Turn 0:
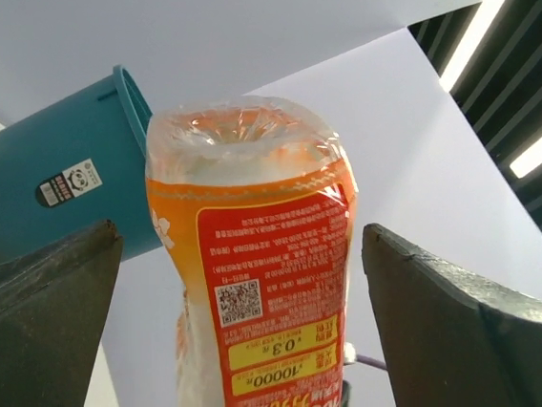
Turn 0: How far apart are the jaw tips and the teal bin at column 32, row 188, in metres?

approx. 0.364 m

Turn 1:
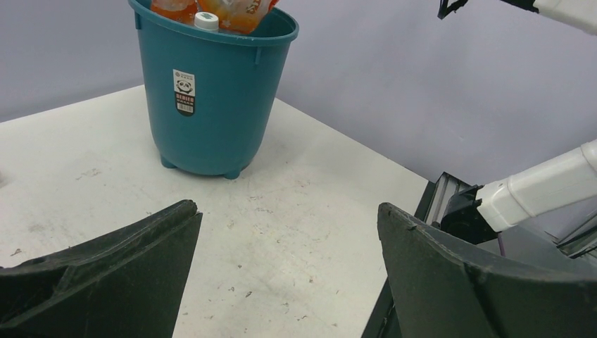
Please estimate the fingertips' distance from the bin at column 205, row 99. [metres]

approx. 0.336 m

